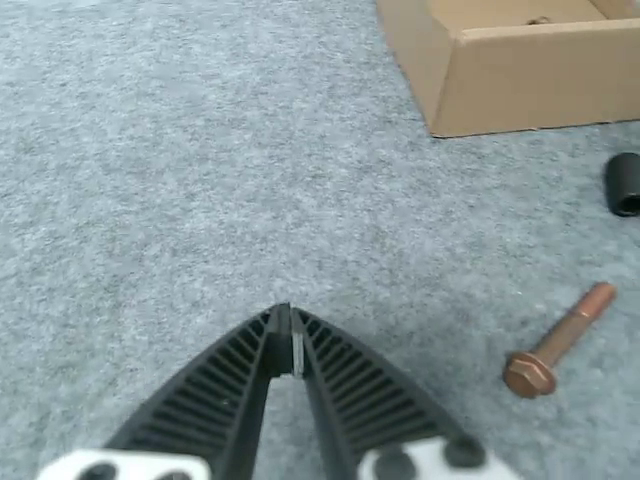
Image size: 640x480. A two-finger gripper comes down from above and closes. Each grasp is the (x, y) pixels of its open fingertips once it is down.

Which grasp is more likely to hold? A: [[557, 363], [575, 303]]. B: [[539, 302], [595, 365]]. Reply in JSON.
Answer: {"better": "B", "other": "too_narrow"}

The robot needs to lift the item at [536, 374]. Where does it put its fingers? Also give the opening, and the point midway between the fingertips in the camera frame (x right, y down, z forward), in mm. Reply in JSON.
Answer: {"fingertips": [[529, 311], [600, 360]], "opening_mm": 34, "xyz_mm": [110, 43, 203]}

